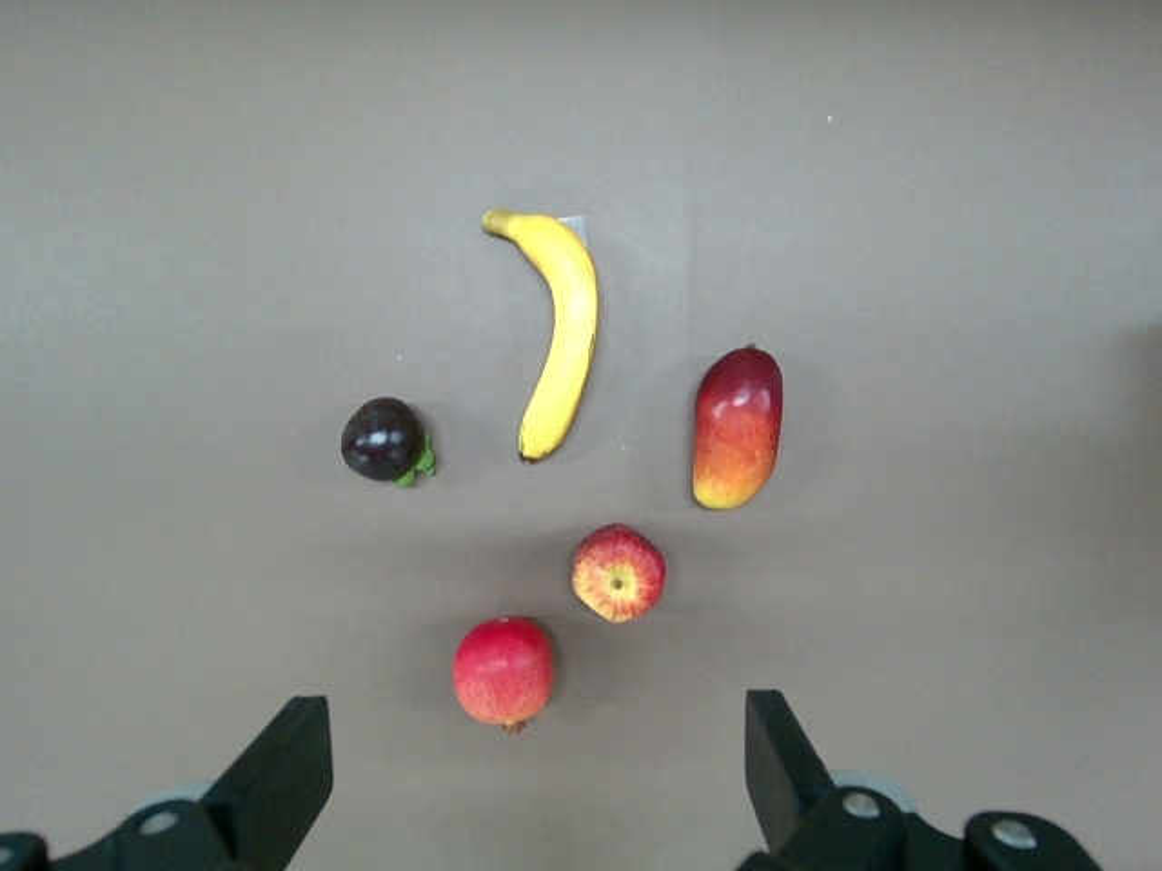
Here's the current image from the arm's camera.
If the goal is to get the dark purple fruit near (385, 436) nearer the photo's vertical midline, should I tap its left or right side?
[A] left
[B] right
A
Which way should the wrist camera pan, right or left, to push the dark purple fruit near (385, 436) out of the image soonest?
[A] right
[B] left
A
